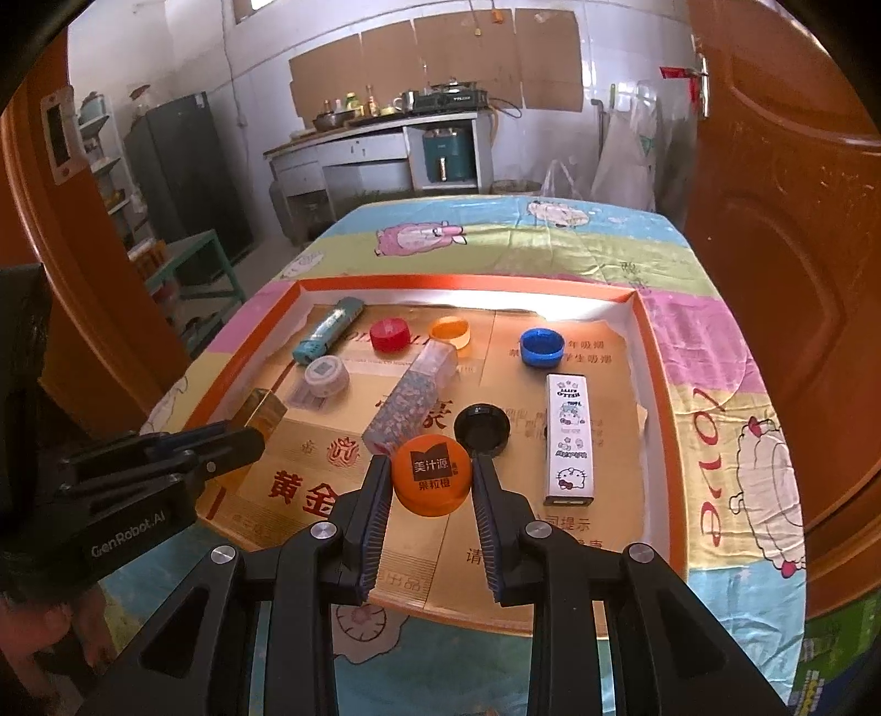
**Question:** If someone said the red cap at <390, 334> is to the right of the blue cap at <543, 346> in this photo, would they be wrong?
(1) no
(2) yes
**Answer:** (2) yes

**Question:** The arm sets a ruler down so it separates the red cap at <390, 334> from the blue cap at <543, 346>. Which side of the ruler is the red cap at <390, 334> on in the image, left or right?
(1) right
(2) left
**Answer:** (2) left

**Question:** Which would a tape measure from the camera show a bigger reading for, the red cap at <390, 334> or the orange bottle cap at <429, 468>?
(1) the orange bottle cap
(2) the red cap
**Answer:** (2) the red cap

